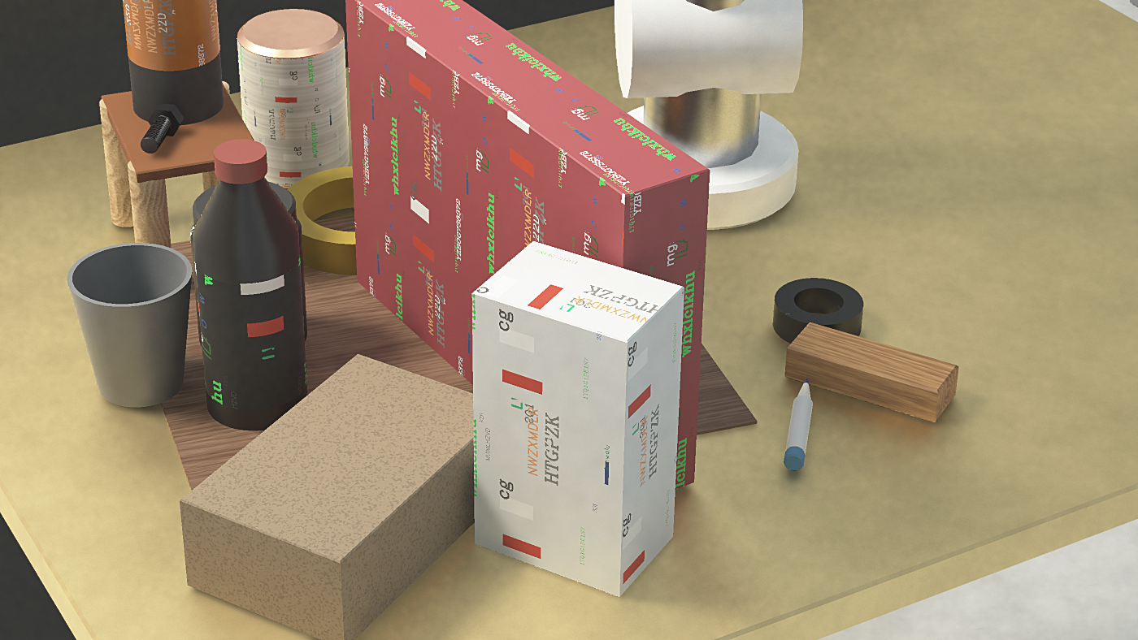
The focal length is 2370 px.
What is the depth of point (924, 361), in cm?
145.8
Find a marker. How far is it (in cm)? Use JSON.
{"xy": [798, 429], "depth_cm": 141.6}
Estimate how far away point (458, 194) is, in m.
1.409
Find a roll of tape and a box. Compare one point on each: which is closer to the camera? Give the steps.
Roll of tape: pixel (816, 300), depth ~ 154.4 cm
Box: pixel (575, 415), depth ~ 125.1 cm
Comparison: 125.1 < 154.4
Closer to the camera: box
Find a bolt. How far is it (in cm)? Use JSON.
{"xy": [161, 127], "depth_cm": 152.8}
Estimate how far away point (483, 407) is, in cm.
128.3
